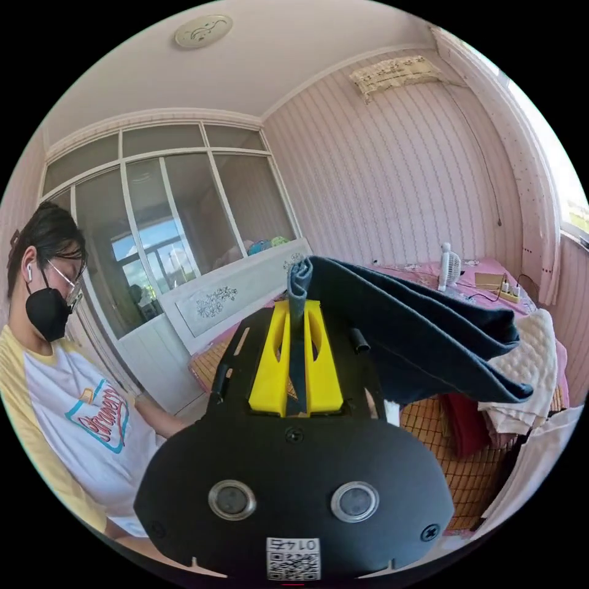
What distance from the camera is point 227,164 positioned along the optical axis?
169.2 cm

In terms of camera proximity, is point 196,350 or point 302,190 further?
point 302,190

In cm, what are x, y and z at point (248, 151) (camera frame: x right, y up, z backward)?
(-65.2, 206.6, -181.0)

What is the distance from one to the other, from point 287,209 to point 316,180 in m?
0.62

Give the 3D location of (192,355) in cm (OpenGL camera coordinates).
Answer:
(-93.6, -49.4, -135.3)

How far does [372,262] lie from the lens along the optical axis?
6.590 feet

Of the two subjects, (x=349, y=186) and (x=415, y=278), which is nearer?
(x=415, y=278)

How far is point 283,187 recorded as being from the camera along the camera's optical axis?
2.25 m

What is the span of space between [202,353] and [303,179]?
2.42m

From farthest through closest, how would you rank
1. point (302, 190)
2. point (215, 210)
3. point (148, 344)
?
1. point (302, 190)
2. point (215, 210)
3. point (148, 344)

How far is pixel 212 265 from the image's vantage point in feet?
5.47

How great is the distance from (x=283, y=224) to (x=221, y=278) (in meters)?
1.30

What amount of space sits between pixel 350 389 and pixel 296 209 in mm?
2653

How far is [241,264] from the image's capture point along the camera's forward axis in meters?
1.75

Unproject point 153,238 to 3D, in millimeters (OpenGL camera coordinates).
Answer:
(-1303, 568, -1196)

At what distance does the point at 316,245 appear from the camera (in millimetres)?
2403

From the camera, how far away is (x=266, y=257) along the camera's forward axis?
196.5cm

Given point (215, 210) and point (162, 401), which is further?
point (215, 210)

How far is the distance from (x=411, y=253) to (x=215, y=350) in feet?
7.31

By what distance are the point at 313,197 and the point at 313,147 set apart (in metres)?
0.69

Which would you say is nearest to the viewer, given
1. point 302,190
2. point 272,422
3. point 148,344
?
point 272,422

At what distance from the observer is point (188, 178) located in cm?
135.4

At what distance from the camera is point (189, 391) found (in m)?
1.42
